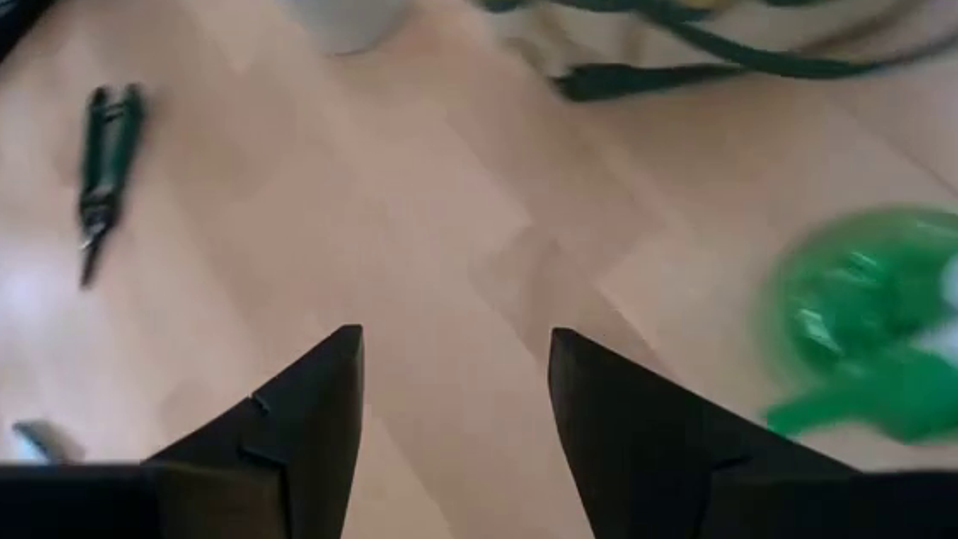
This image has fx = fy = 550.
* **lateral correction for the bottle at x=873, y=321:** right
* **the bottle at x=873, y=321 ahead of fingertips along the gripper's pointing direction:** 11.2 centimeters
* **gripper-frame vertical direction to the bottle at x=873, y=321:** down
